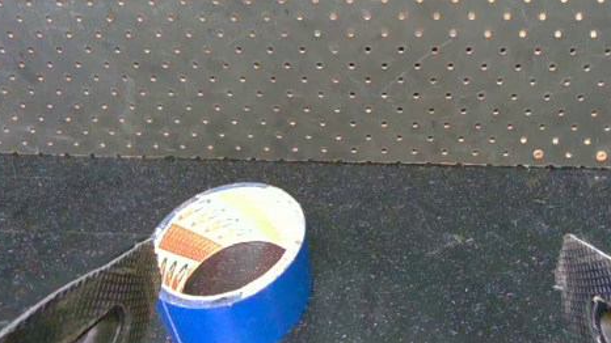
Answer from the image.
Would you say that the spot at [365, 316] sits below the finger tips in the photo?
yes
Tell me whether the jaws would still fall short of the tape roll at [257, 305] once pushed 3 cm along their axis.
yes
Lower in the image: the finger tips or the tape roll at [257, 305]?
the tape roll at [257, 305]
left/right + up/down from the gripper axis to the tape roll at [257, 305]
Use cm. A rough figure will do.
left: 5 cm, down: 12 cm
